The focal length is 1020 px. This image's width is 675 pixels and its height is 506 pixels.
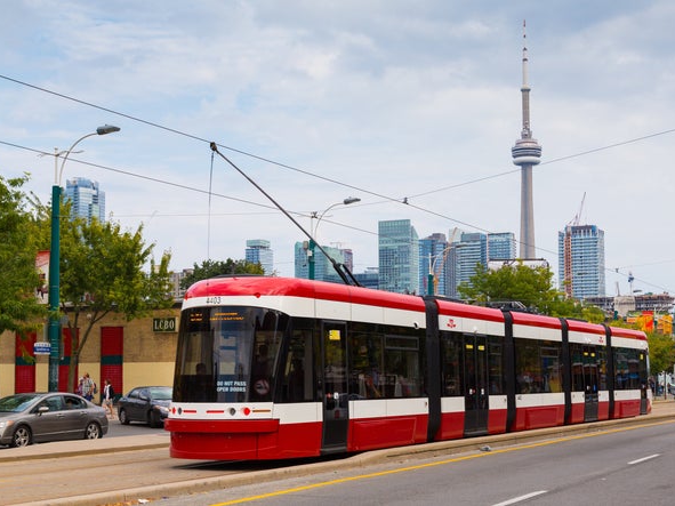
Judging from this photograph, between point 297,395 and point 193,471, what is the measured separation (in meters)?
2.11

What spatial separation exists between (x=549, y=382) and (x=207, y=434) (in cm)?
1432

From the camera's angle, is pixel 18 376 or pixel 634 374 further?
pixel 18 376

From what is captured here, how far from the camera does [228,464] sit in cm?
1813

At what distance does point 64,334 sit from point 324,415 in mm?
42867

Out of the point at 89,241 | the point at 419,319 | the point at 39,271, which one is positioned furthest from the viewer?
the point at 89,241

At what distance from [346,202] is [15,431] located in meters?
16.2

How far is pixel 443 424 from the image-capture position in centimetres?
2186

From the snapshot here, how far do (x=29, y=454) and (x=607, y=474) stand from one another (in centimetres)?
1144

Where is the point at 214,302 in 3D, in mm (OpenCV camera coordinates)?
(-2075, 827, 17177)

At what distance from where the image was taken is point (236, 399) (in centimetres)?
1642

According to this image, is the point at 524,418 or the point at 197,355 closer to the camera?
the point at 197,355

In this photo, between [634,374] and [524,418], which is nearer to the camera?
[524,418]

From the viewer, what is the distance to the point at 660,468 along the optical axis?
55.8 feet

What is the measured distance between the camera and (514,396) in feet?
84.8

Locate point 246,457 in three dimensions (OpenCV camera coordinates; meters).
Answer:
(-1.47, 3.30, 16.44)

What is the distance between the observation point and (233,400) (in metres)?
16.4

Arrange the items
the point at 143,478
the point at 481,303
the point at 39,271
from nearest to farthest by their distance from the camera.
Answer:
the point at 143,478
the point at 39,271
the point at 481,303

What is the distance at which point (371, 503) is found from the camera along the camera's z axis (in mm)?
12376

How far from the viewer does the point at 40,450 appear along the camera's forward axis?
21.6m

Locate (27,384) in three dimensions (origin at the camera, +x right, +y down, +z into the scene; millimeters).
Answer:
(-17629, 7485, 58390)

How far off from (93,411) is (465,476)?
14114 millimetres

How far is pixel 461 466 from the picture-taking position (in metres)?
17.5
